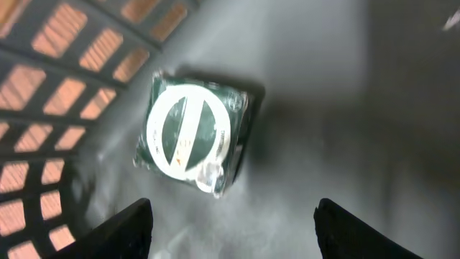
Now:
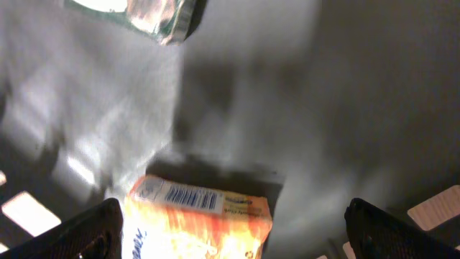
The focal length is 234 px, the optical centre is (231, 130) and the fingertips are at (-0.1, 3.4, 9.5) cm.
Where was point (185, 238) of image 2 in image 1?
out of view
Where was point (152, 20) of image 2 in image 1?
[210, 185]
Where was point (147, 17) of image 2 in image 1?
[207, 183]
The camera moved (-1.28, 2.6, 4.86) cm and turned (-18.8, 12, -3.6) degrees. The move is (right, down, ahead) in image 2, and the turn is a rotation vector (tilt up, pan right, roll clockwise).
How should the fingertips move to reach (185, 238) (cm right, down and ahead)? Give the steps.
Match in image 1: out of view, so can't triangulate
Depth ≈ 11.0 cm
Right of the camera = (x − centre x) × depth ÷ focal length = (185 − 231) × 11.0 ÷ 234 = -2.2 cm
Down from the camera = (y − centre y) × depth ÷ focal length = (238 − 130) × 11.0 ÷ 234 = 5.1 cm
From the fingertips = (right, down, depth) − fingertips = (-2.2, 5.1, 11.0) − (-0.1, 3.4, 9.5) = (-2.1, 1.7, 1.5) cm
Between the fingers? no
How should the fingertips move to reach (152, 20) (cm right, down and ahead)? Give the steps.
Match in image 1: (210, 185)
Lens distortion: small
Corrected for the turn = (210, 185) rotated by (18.8, -12, 3.6) degrees = (158, 105)
Parallax in y = 105 − 20 = 85 px
Pixels from centre = 105 − 130 = -25 px
Depth = (focal length × move down − pixels from centre × move ahead) ÷ parallax = (234 × 2.6 − (-25) × 4.86) ÷ 85 = (608.4 − (-121.5)) ÷ 85 = 729.9 ÷ 85 = 8.6 cm
Right of the camera = (x − centre x) × depth ÷ focal length = (152 − 231) × 8.6 ÷ 234 = -2.9 cm
Down from the camera = (y − centre y) × depth ÷ focal length = (20 − 130) × 8.6 ÷ 234 = -4.0 cm
From the fingertips = (right, down, depth) − fingertips = (-2.9, -4.0, 8.6) − (-0.1, 3.4, 9.5) = (-2.8, -7.4, -0.9) cm
Between the fingers? no
